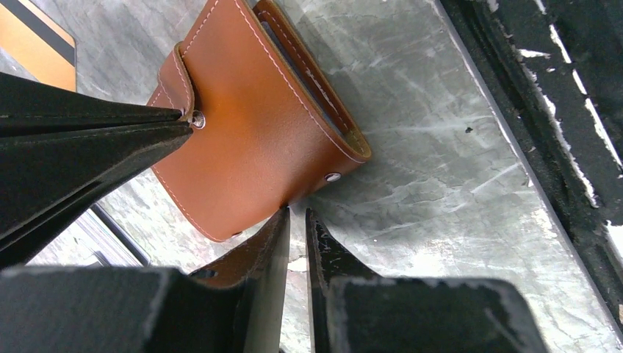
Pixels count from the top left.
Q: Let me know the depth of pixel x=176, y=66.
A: ~0.13 meters
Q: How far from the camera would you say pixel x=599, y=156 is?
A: ~0.09 meters
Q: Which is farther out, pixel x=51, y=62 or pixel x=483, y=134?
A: Pixel x=51, y=62
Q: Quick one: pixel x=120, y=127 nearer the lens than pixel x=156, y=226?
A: Yes
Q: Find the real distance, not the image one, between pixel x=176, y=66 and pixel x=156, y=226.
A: ~0.14 meters
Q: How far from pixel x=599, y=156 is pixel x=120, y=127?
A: ~0.15 meters
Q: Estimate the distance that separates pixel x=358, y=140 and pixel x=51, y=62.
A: ~0.21 meters
